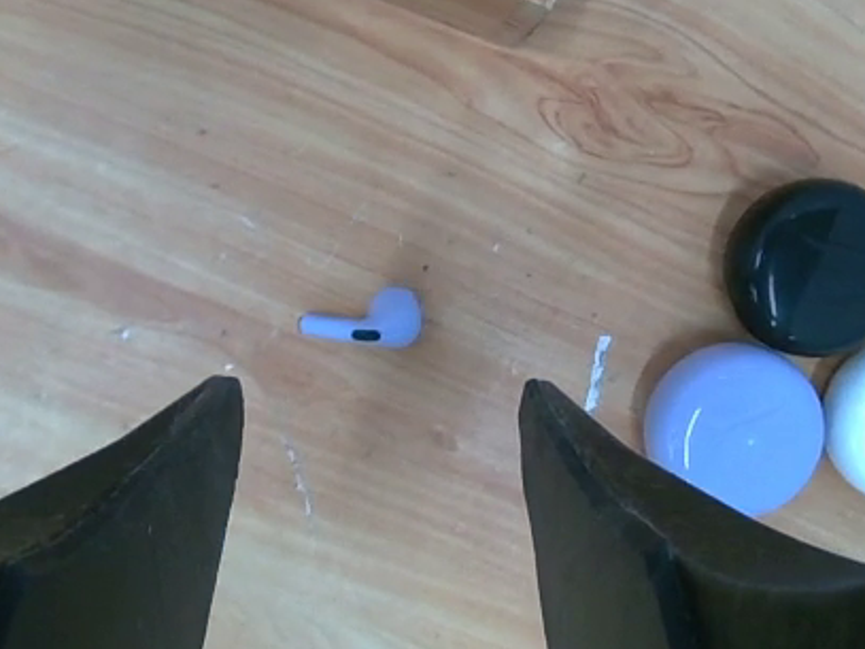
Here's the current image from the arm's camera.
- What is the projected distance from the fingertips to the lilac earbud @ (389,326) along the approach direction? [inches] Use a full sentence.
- The forward distance from the fingertips along the approach axis to the lilac earbud @ (389,326) is 2.1 in.
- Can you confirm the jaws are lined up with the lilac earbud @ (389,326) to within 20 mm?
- Nope
